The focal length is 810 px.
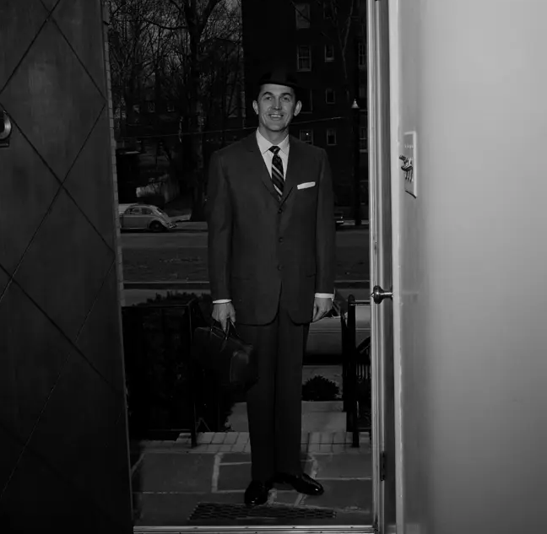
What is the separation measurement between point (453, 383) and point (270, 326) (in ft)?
7.29

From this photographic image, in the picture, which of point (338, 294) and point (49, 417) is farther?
point (338, 294)

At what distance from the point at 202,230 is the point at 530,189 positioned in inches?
725

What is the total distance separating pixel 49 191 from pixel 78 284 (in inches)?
15.6

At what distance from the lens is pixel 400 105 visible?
250 centimetres

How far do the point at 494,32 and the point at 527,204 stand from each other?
0.37 m

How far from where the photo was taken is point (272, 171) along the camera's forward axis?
161 inches

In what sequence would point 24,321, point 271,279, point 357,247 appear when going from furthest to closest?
point 357,247 > point 271,279 > point 24,321

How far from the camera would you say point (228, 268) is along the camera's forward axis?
4.07 m

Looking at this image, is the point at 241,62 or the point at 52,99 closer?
the point at 52,99

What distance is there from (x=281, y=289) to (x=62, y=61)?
1.57 meters

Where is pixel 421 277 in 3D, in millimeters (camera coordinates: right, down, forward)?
(393, 27, 2154)

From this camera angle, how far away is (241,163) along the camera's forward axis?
13.3 feet

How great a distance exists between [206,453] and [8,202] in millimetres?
2547

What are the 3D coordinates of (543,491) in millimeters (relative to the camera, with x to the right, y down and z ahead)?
(596, 496, 1795)

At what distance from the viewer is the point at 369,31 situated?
131 inches

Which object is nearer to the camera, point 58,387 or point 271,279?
point 58,387

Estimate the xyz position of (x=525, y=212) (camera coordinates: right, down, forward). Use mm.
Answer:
(545, -119, 1757)

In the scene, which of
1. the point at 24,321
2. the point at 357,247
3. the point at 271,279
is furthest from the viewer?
the point at 357,247

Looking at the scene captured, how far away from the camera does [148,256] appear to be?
21409mm

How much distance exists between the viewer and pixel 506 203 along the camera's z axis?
178cm

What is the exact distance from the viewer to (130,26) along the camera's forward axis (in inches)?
438

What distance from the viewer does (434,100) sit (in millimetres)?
1920
